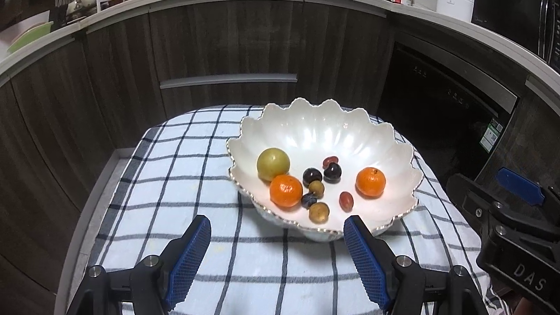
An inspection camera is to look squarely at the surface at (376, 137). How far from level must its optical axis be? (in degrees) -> 35
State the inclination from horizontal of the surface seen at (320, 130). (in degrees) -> 46
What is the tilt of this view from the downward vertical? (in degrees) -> 49
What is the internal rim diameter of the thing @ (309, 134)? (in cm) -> 27.0
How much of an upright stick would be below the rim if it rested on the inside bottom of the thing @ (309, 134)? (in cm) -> 6.1
